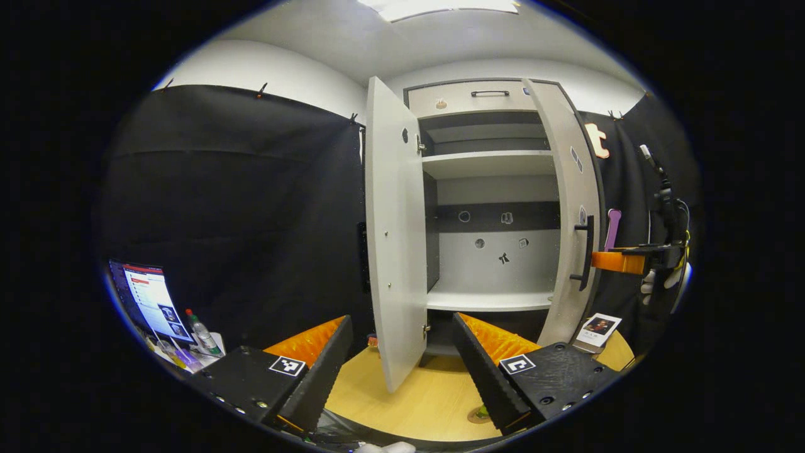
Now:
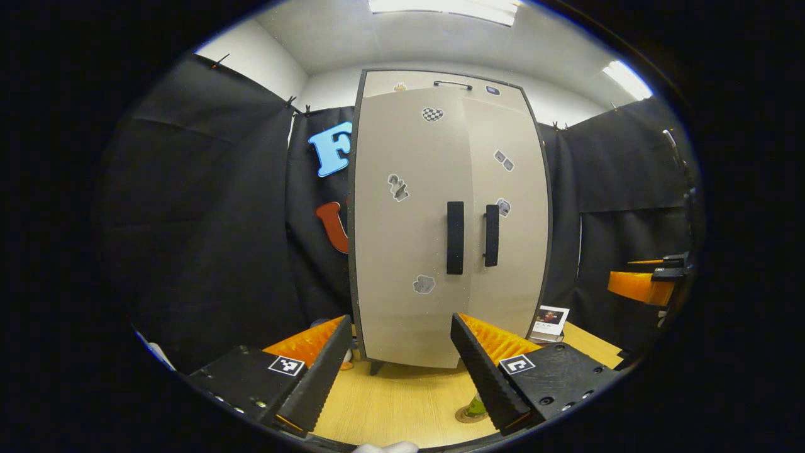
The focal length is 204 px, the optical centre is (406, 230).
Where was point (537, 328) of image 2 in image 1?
[582, 337]
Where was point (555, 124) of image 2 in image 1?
[611, 114]
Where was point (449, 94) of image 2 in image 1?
[487, 104]
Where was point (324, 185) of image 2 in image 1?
hidden
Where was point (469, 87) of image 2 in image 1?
[506, 92]
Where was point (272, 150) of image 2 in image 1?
[345, 165]
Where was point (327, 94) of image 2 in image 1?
hidden
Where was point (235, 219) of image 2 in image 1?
[317, 227]
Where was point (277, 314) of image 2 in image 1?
[352, 308]
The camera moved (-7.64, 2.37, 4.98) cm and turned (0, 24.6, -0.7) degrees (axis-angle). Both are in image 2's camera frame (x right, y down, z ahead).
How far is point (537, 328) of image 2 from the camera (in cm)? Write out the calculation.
Match in image 1: (582, 337)
Lens distortion: too large to triangulate
Depth ≈ 51.7 cm
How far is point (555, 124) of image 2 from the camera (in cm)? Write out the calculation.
Match in image 1: (611, 114)
Lens distortion: too large to triangulate
Depth ≈ 91.7 cm
